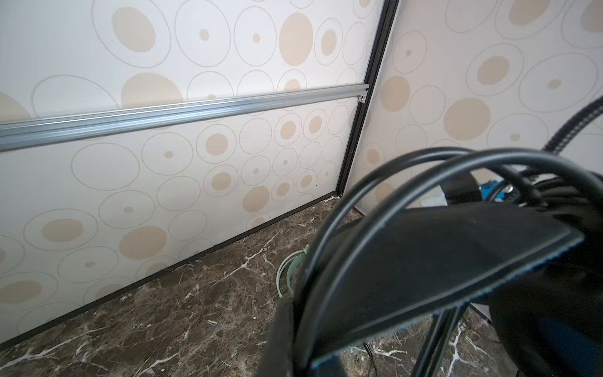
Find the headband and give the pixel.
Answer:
(440, 255)

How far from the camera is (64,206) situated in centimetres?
41.9

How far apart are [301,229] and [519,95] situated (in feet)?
2.20

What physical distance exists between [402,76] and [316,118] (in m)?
0.30

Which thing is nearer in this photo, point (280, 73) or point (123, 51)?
point (123, 51)

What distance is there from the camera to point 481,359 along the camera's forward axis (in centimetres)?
53.0

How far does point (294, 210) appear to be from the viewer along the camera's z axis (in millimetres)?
868

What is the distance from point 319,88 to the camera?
2.107 ft

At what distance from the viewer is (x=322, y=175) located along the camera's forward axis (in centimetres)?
89.5

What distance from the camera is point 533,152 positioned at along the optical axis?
0.07 m

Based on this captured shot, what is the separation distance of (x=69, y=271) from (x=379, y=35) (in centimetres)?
102.4

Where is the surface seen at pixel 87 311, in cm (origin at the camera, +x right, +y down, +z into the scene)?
(-51.6, 28.0, 51.3)

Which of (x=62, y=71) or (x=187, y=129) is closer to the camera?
(x=62, y=71)

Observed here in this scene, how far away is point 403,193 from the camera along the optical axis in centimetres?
6.4

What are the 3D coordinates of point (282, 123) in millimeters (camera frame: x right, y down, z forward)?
(-50, -182, 636)

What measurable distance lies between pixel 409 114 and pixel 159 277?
34.87 inches

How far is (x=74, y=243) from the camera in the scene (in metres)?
0.46
